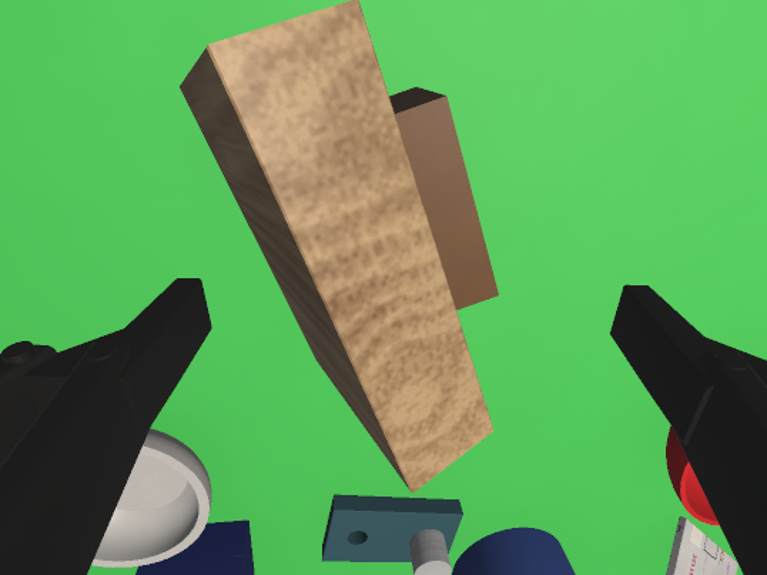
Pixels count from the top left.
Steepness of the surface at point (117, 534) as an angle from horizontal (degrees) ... 59 degrees
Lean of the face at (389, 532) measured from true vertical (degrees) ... 90 degrees
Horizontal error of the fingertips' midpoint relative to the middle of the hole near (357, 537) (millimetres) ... 204 millimetres
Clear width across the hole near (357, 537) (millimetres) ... 12 millimetres
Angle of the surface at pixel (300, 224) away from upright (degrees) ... 69 degrees
